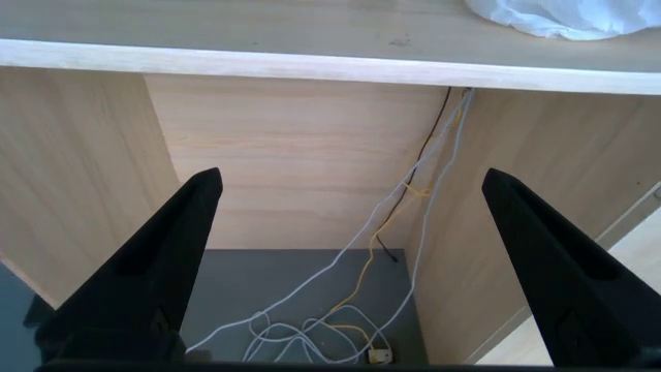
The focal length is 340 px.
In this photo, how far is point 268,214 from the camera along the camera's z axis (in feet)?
4.08

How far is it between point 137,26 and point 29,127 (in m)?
0.34

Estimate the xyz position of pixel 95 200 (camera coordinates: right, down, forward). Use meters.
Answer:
(-0.466, 0.014, 0.676)

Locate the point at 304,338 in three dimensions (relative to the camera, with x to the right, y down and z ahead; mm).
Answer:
(-100, 500, 1203)

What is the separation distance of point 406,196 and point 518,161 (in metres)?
0.50

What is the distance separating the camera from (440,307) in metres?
1.10

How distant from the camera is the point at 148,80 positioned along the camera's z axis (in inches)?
33.39

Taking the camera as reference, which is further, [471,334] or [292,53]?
[471,334]

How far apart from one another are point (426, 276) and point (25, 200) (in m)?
1.08

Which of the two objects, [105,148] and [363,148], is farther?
[363,148]

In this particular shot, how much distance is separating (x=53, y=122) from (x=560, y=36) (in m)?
0.72

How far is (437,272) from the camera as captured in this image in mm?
1126

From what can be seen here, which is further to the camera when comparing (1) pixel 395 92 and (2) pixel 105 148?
(1) pixel 395 92

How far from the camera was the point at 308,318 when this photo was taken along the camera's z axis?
124.8 cm

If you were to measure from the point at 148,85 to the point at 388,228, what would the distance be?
0.93m

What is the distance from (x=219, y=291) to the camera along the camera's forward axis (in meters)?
1.29

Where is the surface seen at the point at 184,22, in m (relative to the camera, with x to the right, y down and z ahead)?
(-0.142, -0.164, 0.328)

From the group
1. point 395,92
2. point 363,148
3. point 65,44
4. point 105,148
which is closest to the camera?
point 65,44

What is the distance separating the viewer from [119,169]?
0.75 meters

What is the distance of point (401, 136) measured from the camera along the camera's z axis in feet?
3.36

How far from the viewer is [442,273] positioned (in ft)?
3.55

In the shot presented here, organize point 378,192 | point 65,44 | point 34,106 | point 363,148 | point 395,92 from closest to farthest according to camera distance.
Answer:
point 65,44
point 34,106
point 395,92
point 363,148
point 378,192

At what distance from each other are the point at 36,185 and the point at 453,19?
2.065 ft
